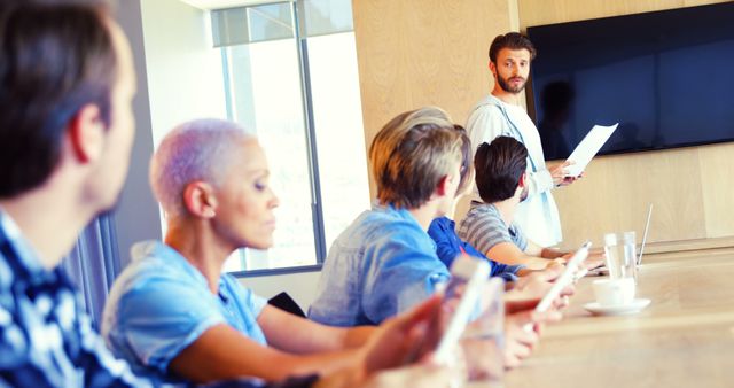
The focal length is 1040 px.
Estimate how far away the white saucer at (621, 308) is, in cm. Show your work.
Edge pixels: (583, 308), (651, 302)
Real size: about 14.6 cm
Apparent size = sqrt((651 - 583)^2 + (308 - 302)^2) = 68 px
Depth = focal length * real size / apparent size = 1040 * 14.6 / 68 = 223.3 cm
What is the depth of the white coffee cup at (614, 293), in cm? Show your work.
Edge pixels: (594, 292), (636, 291)
Real size: about 9.3 cm
Apparent size = sqrt((636 - 594)^2 + (292 - 291)^2) = 42 px
Depth = focal length * real size / apparent size = 1040 * 9.3 / 42 = 230.3 cm
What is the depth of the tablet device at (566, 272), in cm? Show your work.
Edge pixels: (590, 241), (541, 312)
Real size: about 14.7 cm
Apparent size = sqrt((590 - 541)^2 + (312 - 241)^2) = 86 px
Depth = focal length * real size / apparent size = 1040 * 14.7 / 86 = 177.8 cm
